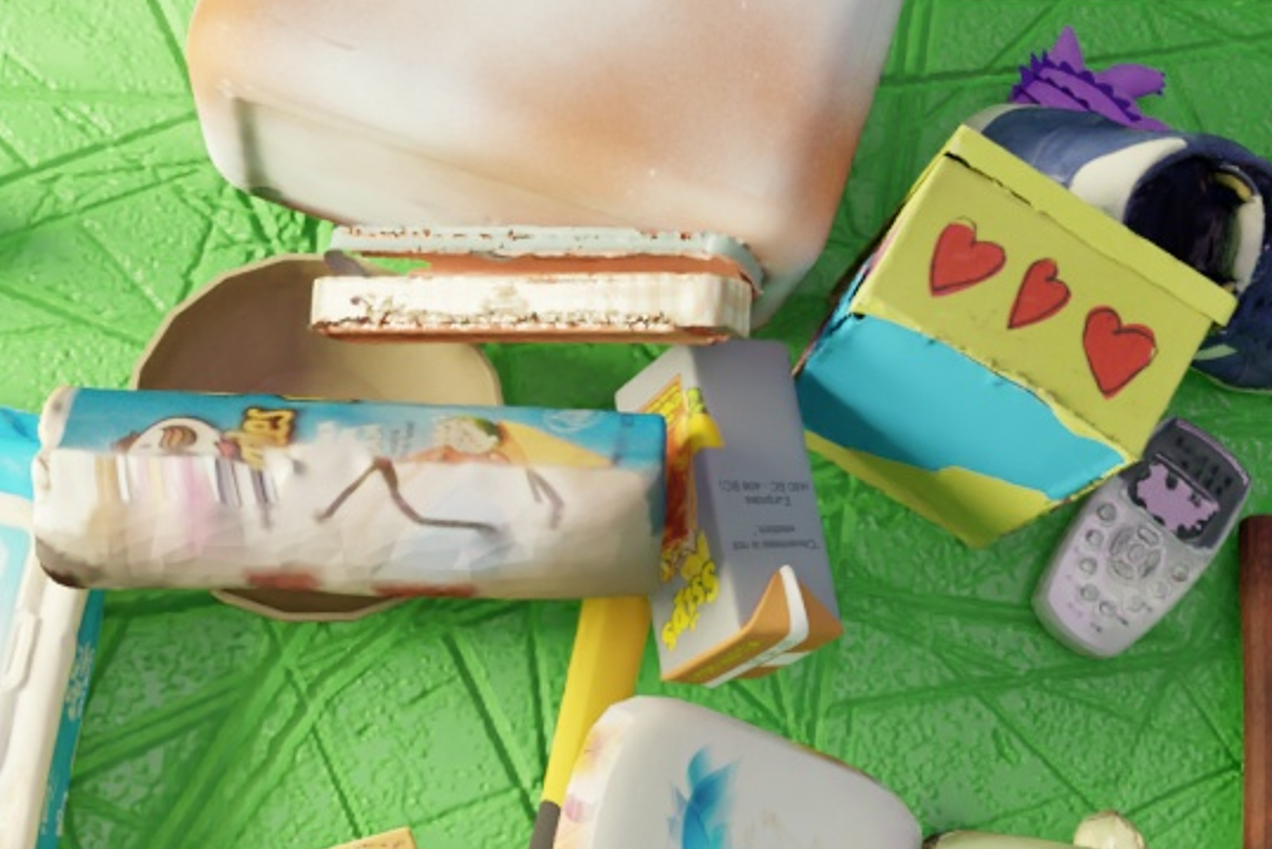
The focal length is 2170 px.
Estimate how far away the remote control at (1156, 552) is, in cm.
95.2
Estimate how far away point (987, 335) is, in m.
0.813
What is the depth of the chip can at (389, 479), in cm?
80.8
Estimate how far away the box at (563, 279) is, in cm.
82.2
